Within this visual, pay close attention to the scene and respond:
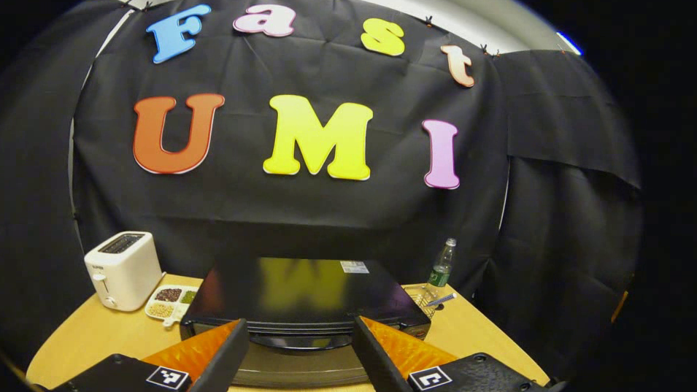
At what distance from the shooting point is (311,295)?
263 mm

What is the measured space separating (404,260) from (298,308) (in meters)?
0.616

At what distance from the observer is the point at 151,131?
0.498 metres

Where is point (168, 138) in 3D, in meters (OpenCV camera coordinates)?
(-0.521, -0.222, 0.530)

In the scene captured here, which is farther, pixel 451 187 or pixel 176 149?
pixel 451 187

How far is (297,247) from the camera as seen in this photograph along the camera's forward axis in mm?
677

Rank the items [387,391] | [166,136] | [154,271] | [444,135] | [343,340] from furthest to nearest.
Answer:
[444,135]
[166,136]
[154,271]
[343,340]
[387,391]

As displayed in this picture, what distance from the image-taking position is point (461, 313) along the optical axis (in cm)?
48.2

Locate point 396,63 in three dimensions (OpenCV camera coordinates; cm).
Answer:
(20.4, -56.2, 73.2)

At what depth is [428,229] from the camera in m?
0.788

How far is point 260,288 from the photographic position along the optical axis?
25.9 cm

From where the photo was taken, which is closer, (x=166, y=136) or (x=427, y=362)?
(x=427, y=362)

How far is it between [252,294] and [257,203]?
1.441ft

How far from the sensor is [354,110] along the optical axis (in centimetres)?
70.3

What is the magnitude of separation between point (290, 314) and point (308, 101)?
0.656 metres

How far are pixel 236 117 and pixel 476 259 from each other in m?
1.072

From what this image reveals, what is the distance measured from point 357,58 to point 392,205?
594 millimetres

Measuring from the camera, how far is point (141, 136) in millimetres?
484

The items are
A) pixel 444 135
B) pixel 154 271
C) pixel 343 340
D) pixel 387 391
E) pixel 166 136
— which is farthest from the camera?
pixel 444 135

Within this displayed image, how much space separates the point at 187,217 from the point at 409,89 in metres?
0.878

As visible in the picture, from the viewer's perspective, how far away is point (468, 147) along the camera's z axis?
797mm

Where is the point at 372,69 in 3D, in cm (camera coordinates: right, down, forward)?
(10.6, -50.6, 71.1)

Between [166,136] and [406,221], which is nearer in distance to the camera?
[166,136]
